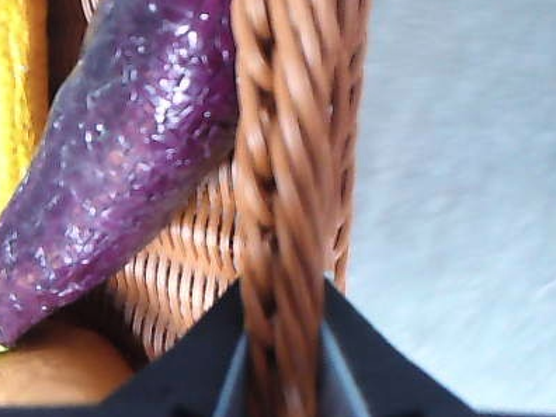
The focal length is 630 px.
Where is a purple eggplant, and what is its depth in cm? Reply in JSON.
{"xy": [142, 121], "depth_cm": 13.6}
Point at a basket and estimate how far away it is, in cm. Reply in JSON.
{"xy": [267, 222], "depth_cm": 10.4}
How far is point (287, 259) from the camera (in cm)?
10.4
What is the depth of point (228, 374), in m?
0.09
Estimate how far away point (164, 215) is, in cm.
15.4
